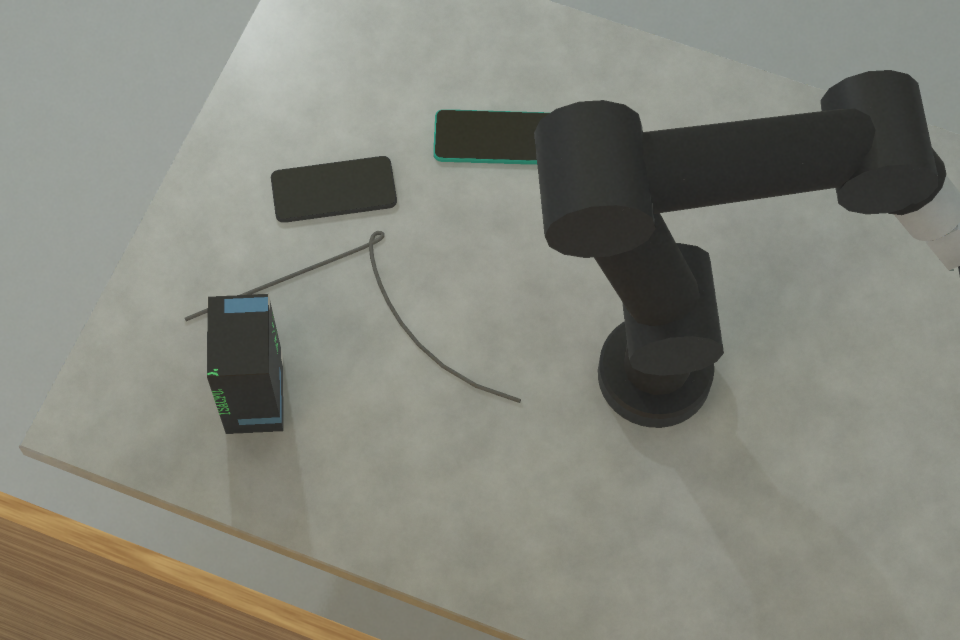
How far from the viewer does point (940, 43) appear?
303.4cm

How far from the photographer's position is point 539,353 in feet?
6.625

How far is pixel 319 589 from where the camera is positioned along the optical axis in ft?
8.562

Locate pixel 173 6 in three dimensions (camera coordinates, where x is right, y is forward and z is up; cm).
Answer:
(-53.3, 305.3, 54.6)

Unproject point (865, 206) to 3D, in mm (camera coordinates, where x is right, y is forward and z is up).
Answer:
(384, 1747, 113)

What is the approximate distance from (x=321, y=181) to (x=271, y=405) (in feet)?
1.078

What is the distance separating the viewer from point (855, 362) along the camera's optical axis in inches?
79.43

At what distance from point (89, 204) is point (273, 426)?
105.8 centimetres

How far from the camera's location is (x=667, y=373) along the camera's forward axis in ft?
6.122

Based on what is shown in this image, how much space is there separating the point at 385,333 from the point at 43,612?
0.501m

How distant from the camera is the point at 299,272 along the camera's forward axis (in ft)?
6.744

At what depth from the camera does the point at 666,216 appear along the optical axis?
82.56 inches

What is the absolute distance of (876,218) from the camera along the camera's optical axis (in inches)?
82.61

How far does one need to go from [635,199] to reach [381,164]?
2.104 ft

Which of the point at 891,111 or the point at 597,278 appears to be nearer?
the point at 891,111

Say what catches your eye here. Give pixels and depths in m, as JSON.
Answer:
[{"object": "phone", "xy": [333, 189], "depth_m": 2.100}]

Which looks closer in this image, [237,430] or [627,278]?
[627,278]

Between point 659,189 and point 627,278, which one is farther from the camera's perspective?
point 627,278
